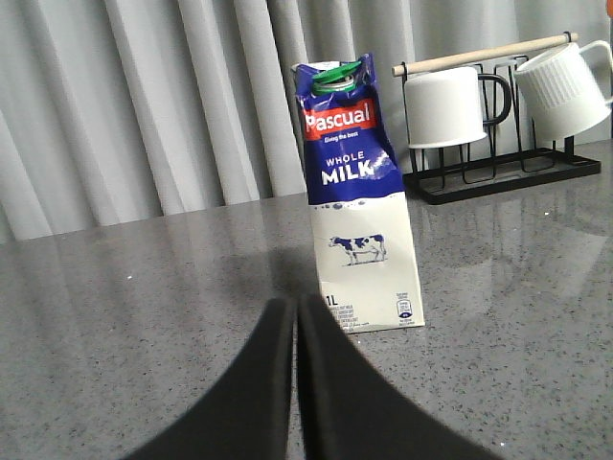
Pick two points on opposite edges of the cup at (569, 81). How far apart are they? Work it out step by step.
Actual size ~ 10.5 cm
Edge pixels: (556, 47), (588, 127)
Apparent size = sqrt((588 - 556)**2 + (127 - 47)**2) = 86 px
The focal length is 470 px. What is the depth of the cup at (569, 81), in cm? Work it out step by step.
Distance = focal length * actual size / apparent size = 470 * 10.5 / 86 = 57.4 cm
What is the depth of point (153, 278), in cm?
53.2
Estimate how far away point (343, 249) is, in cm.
33.0
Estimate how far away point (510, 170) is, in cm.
68.4
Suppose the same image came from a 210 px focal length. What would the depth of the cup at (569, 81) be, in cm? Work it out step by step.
Distance = focal length * actual size / apparent size = 210 * 10.5 / 86 = 25.6 cm
